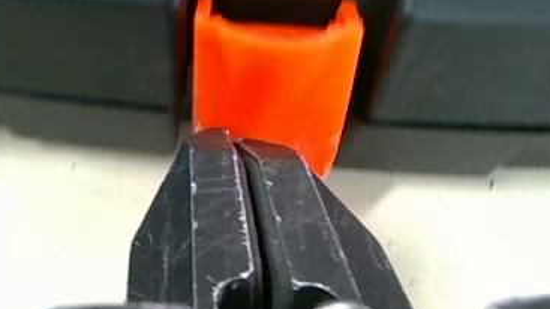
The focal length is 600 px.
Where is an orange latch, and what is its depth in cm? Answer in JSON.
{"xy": [273, 84], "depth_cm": 9.2}
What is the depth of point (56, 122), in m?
0.134
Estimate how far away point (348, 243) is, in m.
0.069
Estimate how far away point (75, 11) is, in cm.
10.3
